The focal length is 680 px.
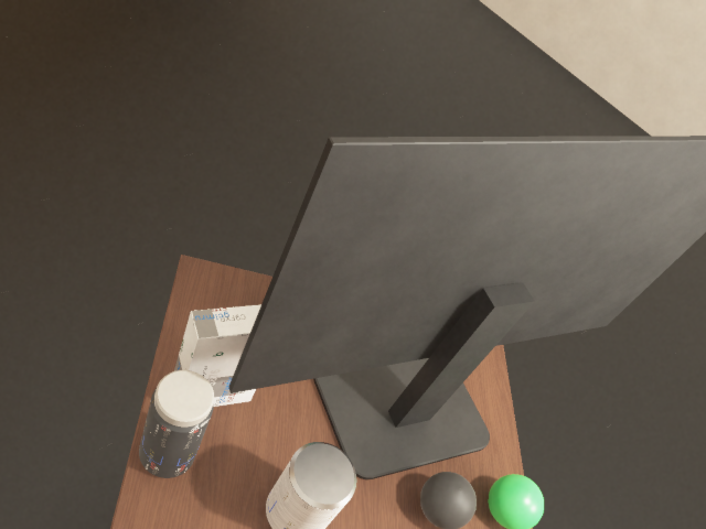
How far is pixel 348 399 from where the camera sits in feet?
2.949

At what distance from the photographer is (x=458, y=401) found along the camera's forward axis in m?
0.959

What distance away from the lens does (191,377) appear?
0.695m

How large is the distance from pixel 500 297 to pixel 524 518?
295 millimetres

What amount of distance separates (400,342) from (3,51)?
183.2cm

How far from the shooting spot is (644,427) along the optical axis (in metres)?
1.909

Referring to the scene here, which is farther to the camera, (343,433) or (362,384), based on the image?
(362,384)

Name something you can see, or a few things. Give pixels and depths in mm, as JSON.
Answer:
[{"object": "ball", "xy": [515, 501], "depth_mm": 828}, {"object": "jar", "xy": [175, 423], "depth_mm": 666}, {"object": "can", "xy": [311, 488], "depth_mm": 694}]

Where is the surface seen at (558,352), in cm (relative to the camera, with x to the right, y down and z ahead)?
(58.9, 25.1, 198.5)

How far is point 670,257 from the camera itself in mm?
850

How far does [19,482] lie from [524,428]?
1181mm

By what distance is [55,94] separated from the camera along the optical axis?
197.0cm

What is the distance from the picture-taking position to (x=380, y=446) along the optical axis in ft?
2.853

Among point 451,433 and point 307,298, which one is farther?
point 451,433

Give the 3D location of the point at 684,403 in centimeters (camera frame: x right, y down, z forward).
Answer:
(95.8, 40.4, 202.2)

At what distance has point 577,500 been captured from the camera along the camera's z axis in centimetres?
167.4

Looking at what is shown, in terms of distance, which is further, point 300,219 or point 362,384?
point 362,384

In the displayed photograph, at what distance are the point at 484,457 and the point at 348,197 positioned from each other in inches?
21.58
